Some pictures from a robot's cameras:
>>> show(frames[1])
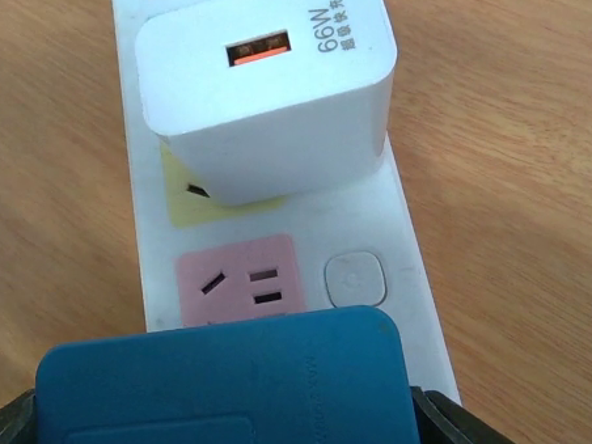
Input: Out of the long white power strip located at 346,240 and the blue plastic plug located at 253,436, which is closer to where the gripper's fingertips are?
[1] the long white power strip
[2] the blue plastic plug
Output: 2
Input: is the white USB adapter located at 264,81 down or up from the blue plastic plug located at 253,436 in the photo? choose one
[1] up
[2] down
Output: 1
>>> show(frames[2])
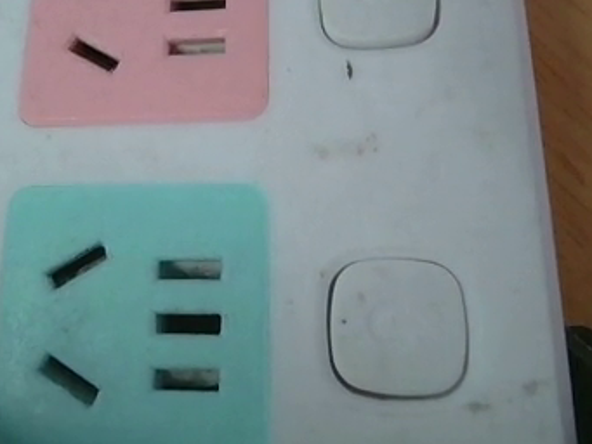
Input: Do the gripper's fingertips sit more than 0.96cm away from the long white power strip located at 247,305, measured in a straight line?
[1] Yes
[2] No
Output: 1
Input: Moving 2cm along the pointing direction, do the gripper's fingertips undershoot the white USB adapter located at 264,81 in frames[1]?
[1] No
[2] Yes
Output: 2
